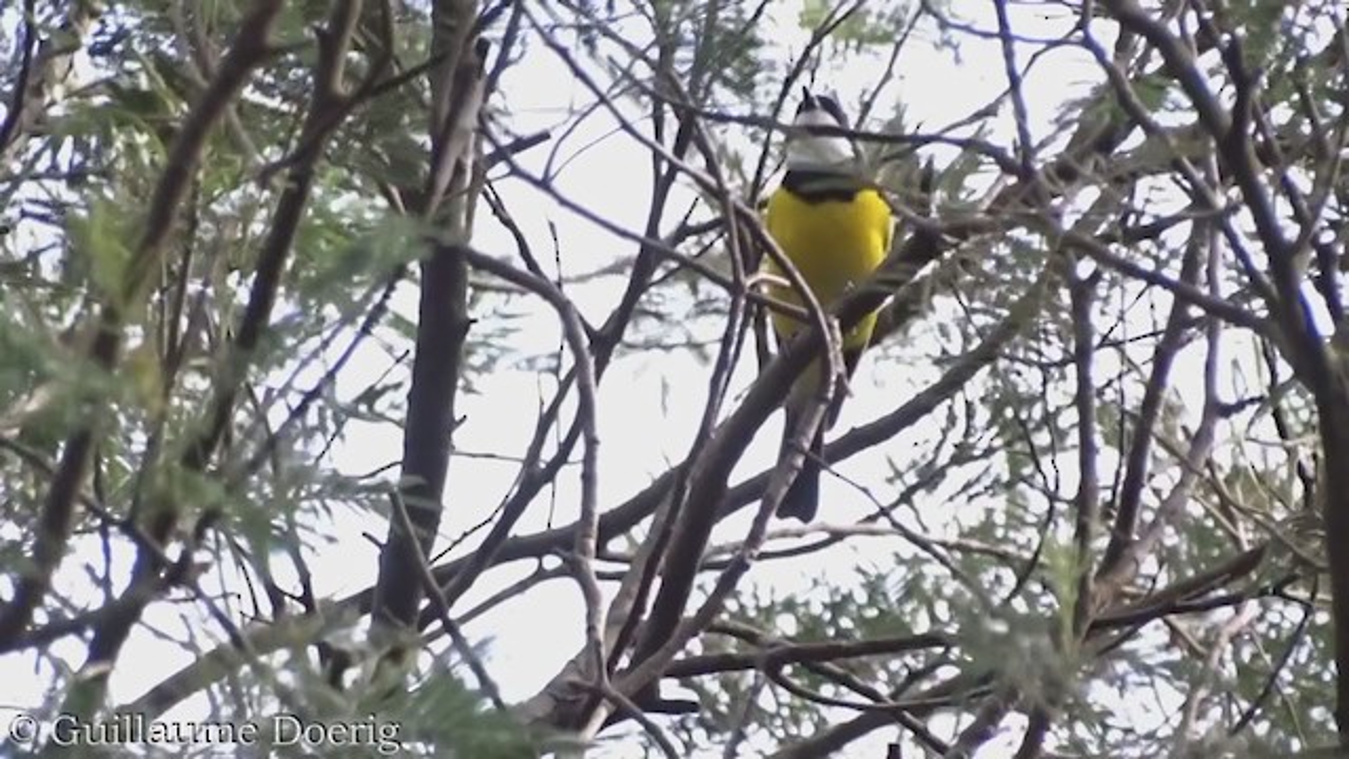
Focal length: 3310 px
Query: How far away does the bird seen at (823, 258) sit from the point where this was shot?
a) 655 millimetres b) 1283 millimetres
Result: b
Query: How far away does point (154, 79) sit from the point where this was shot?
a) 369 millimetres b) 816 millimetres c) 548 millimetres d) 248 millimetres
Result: b
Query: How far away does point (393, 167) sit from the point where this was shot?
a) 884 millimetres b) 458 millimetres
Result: a
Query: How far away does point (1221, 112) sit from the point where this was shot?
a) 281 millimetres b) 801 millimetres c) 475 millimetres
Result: b
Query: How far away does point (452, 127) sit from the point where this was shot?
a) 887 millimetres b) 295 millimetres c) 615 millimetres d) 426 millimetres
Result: a
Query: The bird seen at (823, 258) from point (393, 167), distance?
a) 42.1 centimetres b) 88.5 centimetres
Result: a
